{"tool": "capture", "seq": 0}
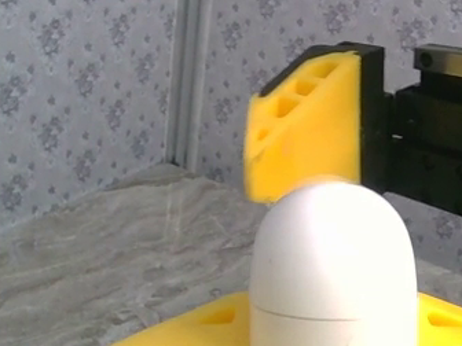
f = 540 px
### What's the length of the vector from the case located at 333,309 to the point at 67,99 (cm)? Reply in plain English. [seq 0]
About 74 cm.

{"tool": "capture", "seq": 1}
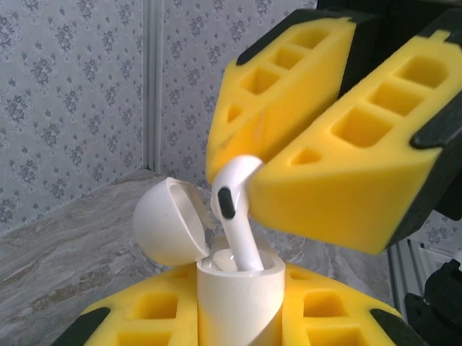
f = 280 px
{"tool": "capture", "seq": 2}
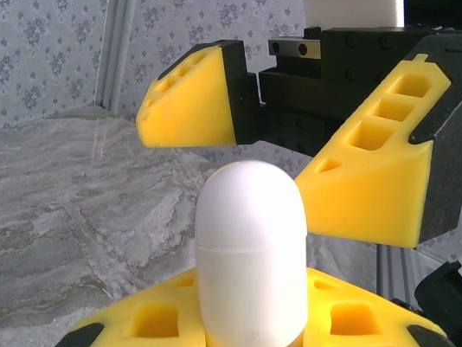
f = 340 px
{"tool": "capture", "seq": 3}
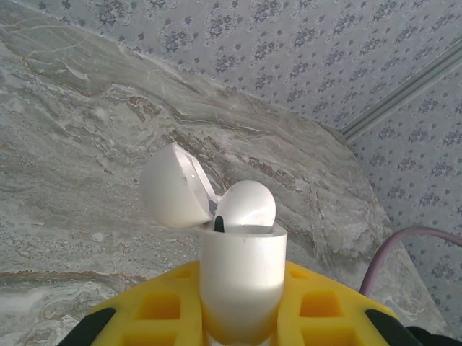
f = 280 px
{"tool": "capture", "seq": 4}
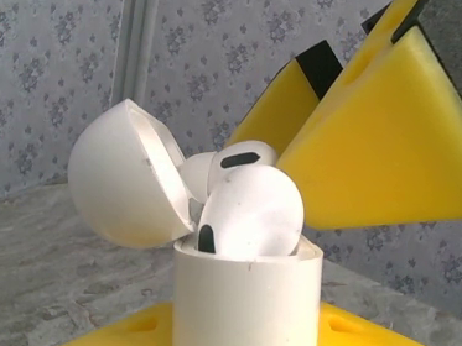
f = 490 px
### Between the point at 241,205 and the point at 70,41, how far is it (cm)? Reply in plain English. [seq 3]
Looks like 45 cm.

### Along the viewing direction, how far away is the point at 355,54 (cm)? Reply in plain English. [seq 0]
That's 19 cm.

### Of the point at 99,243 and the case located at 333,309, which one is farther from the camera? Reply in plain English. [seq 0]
The point at 99,243 is further away.

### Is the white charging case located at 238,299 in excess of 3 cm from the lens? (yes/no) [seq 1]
Yes

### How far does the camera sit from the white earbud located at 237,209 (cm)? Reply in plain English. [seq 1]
Around 6 cm.

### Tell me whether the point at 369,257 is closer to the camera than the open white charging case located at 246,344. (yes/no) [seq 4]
No

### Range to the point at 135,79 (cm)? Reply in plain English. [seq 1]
The depth is 78 cm.

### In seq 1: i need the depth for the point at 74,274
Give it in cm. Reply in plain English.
I'd estimate 47 cm.

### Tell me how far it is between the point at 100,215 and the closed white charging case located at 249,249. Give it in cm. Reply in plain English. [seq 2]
Around 50 cm.

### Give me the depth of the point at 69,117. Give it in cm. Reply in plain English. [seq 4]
Depth: 77 cm.

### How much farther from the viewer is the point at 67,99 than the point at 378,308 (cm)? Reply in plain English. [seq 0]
by 70 cm

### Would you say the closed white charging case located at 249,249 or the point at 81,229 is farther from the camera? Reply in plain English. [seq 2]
the point at 81,229

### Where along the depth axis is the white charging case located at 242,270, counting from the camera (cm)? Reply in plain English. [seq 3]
6 cm from the camera.

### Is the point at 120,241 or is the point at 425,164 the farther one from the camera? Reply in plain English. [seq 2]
The point at 120,241.

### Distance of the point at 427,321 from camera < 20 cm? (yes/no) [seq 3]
No

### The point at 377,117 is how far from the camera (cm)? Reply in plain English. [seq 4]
Estimated at 7 cm.

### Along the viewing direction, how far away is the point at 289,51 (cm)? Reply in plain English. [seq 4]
It's about 68 cm away.

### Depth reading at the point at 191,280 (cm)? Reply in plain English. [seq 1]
7 cm or so.

